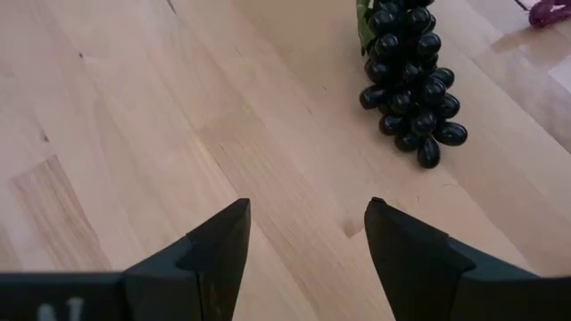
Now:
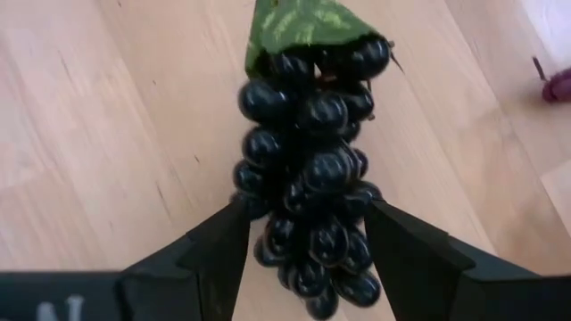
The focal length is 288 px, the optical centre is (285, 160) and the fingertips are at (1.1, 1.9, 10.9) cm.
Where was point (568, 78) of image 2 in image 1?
[542, 4]
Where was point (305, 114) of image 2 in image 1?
[410, 19]
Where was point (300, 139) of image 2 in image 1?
[406, 31]
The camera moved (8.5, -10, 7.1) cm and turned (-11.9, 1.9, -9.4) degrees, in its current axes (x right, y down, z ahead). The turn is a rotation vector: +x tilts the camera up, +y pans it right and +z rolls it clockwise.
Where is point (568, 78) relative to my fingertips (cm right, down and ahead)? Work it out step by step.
In image 1: (542, 4)
Lens distortion: small
Without the rotation = (542, 4) rotated by (11.9, -1.9, 9.4) degrees = (586, -26)
Parallax in y = -26 - 78 = -104 px
Pixels from centre = -26 - 160 = -186 px
Depth = (focal length · move down - pixels from centre · move ahead) / parallax = (288 · (-10) - (-186) · 7.1) / (-104) = (-2880 - (-1320.6)) / (-104) = -1559.4 / (-104) = 15.0 cm
Right of the camera ≈ 14.9 cm
Down from the camera ≈ -4.3 cm
Offset = (right, down, depth) - fingertips = (14.9, -4.3, 15.0) - (1.1, 1.9, 10.9) = (13.8, -6.2, 4.1) cm
Is that point where the fingertips would close? no
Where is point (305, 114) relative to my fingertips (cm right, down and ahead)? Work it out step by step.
In image 1: (410, 19)
Lens distortion: small
Without the rotation = (410, 19) rotated by (11.9, -1.9, 9.4) degrees = (443, -36)
Parallax in y = -36 - 114 = -150 px
Pixels from centre = -36 - 160 = -196 px
Depth = (focal length · move down - pixels from centre · move ahead) / parallax = (288 · (-10) - (-196) · 7.1) / (-150) = (-2880 - (-1391.6)) / (-150) = -1488.4 / (-150) = 9.9 cm
Right of the camera = (x - centre x) · depth / focal length = (305 - 285) · 9.9 / 288 = 0.7 cm
Down from the camera = (y - centre y) · depth / focal length = (114 - 160) · 9.9 / 288 = -1.6 cm
Offset = (right, down, depth) - fingertips = (0.7, -1.6, 9.9) - (1.1, 1.9, 10.9) = (-0.4, -3.5, -1.0) cm
Is that point where the fingertips would close? no
